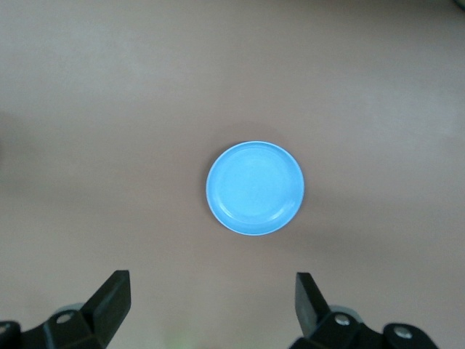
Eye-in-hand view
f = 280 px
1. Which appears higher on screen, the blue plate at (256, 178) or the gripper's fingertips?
The blue plate at (256, 178)
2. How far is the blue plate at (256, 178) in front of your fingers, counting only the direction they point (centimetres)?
42.2 centimetres
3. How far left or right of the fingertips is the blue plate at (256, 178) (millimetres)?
Right by 60 millimetres
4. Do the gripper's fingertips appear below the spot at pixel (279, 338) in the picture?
No
